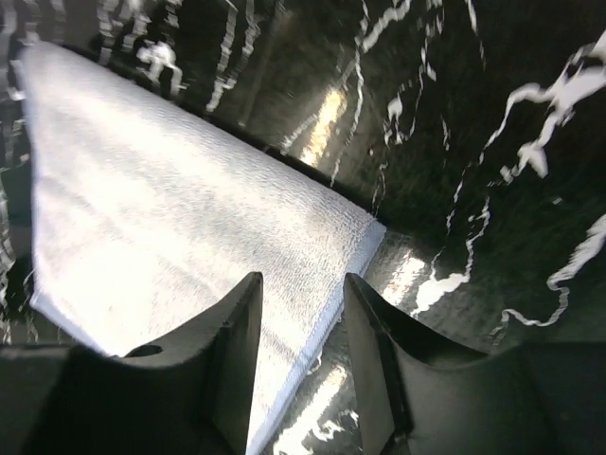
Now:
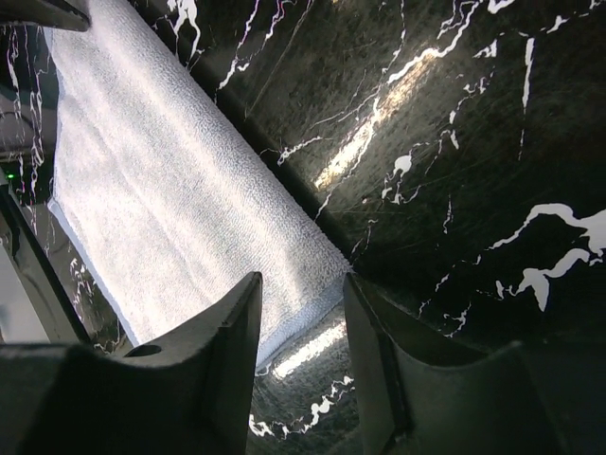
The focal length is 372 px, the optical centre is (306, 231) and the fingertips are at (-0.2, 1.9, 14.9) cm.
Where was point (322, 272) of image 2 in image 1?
[353, 226]
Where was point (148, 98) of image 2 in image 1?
[139, 142]
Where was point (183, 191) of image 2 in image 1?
[194, 215]
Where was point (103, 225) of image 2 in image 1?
[105, 293]
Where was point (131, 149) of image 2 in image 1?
[127, 199]
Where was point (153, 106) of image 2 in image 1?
[146, 149]
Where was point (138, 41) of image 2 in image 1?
[122, 92]
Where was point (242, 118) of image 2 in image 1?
[239, 128]
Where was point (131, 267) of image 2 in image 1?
[146, 323]
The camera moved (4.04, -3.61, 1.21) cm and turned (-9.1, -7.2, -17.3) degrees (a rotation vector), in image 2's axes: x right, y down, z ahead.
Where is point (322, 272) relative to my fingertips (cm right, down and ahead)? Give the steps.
In image 1: (353, 226)
Lens distortion: small
With the camera's turn undone = (353, 226) rotated by (9.1, 7.2, 17.3) degrees = (410, 188)
Shift in x = 410 - 322 = 88 px
Pixels from centre = 410 - 306 = 104 px
Depth = (focal length × move right - pixels from centre × move ahead) / shift = (372 × 4.04 - 104 × 1.21) / 88 = (1502.88 - 125.84) / 88 = 1377.04 / 88 = 15.6 cm
Right of the camera = (x - centre x) × depth / focal length = (322 - 306) × 15.6 / 372 = 0.7 cm
Down from the camera = (y - centre y) × depth / focal length = (272 - 231) × 15.6 / 372 = 1.7 cm
Offset = (right, down, depth) - fingertips = (0.7, 1.7, 15.6) - (-0.2, 1.9, 14.9) = (0.9, -0.2, 0.7) cm
Between the fingers? maybe
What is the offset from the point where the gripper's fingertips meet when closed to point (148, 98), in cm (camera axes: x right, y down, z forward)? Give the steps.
In image 1: (139, 142)
Lens distortion: small
With the camera's turn undone = (139, 142) rotated by (9.1, 7.2, 17.3) degrees = (226, 42)
Shift in x = 226 - 148 = 78 px
Pixels from centre = 226 - 306 = -80 px
Depth = (focal length × move right - pixels from centre × move ahead) / shift = (372 × 4.04 - (-80) × 1.21) / 78 = (1502.88 - (-96.8)) / 78 = 1599.68 / 78 = 20.5 cm
Right of the camera = (x - centre x) × depth / focal length = (148 - 306) × 20.5 / 372 = -8.7 cm
Down from the camera = (y - centre y) × depth / focal length = (98 - 231) × 20.5 / 372 = -7.3 cm
Offset = (right, down, depth) - fingertips = (-8.7, -7.3, 20.5) - (-0.2, 1.9, 14.9) = (-8.5, -9.2, 5.6) cm
Between the fingers? no
